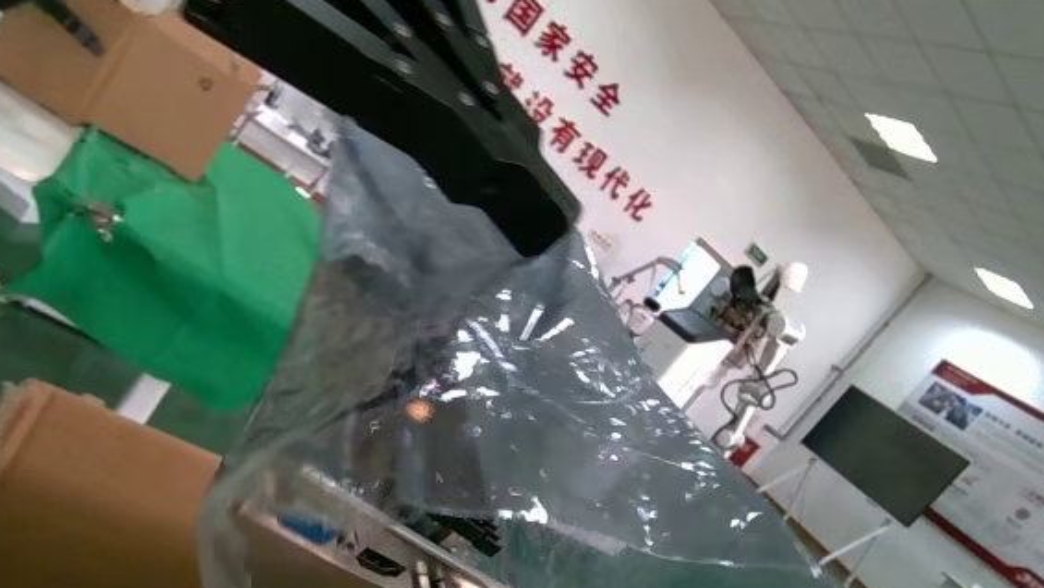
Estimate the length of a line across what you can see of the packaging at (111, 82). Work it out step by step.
True size ~ 18.3 cm
Edge pixels: (91, 124), (146, 14)
Apparent size = sqrt((146 - 91)**2 + (124 - 14)**2) = 123 px
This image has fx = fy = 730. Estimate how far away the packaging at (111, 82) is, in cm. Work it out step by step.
Depth = focal length * true size / apparent size = 730 * 18.3 / 123 = 108.6 cm
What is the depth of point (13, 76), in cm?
113.4
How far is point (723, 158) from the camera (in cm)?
629.7
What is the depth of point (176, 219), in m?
0.958
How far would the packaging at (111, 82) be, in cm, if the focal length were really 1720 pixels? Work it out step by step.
Depth = focal length * true size / apparent size = 1720 * 18.3 / 123 = 255.9 cm
